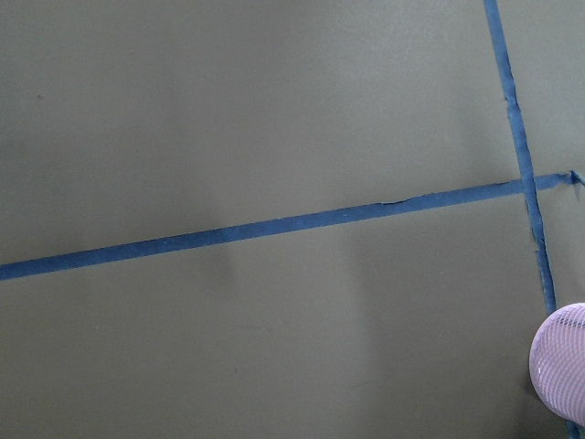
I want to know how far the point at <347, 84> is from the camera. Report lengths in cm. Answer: Around 29.9 centimetres
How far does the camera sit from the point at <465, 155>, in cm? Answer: Around 30.3 centimetres
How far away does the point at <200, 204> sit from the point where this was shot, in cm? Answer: Around 28.7 centimetres
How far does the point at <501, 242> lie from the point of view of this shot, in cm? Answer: Around 30.1 centimetres
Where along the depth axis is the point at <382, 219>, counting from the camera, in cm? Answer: Around 29.6 centimetres
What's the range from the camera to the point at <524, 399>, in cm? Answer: Around 29.6 centimetres
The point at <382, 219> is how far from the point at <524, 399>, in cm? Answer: Around 16.0 centimetres
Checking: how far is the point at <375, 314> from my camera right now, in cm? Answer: Around 29.1 centimetres
